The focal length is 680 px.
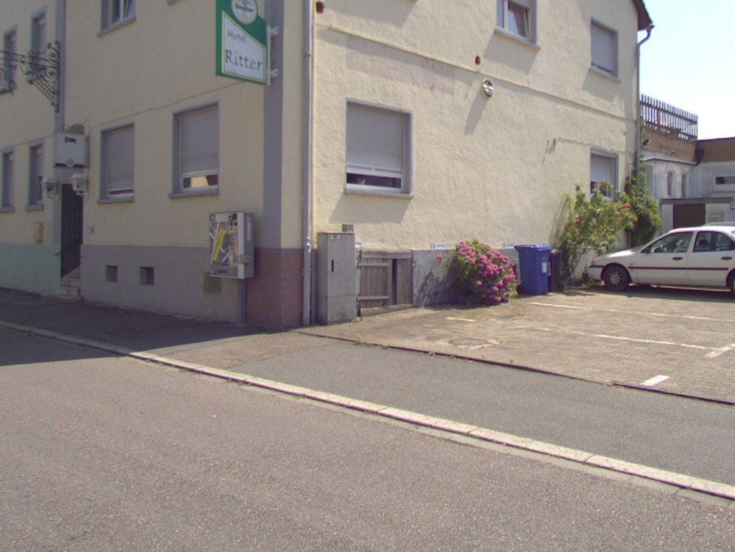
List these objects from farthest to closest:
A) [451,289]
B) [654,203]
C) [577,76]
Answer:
1. [654,203]
2. [577,76]
3. [451,289]

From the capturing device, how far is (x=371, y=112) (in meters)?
11.9

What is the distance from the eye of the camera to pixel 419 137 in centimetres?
1266

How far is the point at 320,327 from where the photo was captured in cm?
1079

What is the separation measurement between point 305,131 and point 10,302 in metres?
9.88

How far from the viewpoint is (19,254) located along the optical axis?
19.1 m

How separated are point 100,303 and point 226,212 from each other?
17.2ft

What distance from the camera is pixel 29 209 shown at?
726 inches

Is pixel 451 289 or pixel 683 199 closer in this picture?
pixel 451 289

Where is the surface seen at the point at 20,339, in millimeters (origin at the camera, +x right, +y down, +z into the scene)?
(-5355, 928, 11042)

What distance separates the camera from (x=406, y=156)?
12.6 meters

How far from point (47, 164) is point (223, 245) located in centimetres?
906

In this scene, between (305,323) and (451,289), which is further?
(451,289)

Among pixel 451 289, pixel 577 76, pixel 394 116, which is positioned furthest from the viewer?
pixel 577 76

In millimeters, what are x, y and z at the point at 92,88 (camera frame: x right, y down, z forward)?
(-6212, -4151, 15579)

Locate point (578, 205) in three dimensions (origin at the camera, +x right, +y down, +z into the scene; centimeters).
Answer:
(502, -160, 1569)

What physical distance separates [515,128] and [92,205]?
971 cm

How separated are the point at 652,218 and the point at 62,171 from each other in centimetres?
1557

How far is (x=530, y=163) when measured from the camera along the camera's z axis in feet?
50.4

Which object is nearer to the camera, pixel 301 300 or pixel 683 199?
pixel 301 300

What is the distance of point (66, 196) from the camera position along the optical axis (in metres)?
17.0

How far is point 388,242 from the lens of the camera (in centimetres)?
1216

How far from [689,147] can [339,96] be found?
15.8 m
